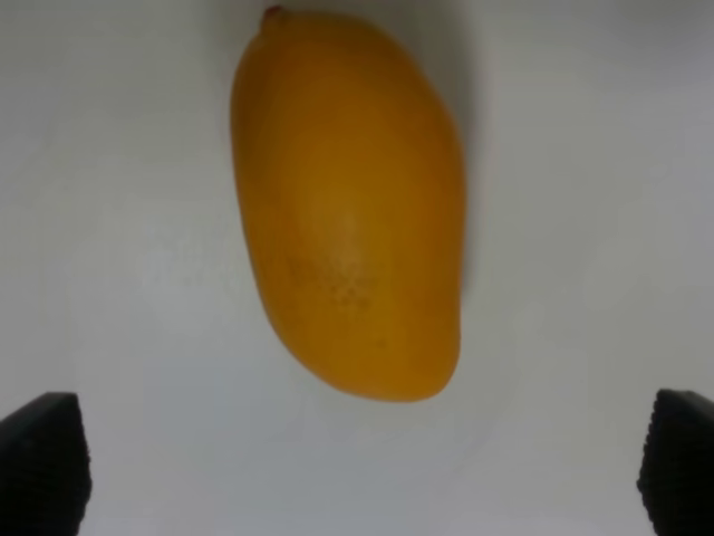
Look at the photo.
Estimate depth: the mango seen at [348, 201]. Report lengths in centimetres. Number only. 16.6
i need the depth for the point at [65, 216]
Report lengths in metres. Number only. 0.220
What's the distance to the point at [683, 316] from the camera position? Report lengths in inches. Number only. 9.9
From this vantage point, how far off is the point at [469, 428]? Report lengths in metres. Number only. 0.266
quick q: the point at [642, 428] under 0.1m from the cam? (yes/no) no
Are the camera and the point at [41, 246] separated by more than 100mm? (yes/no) yes
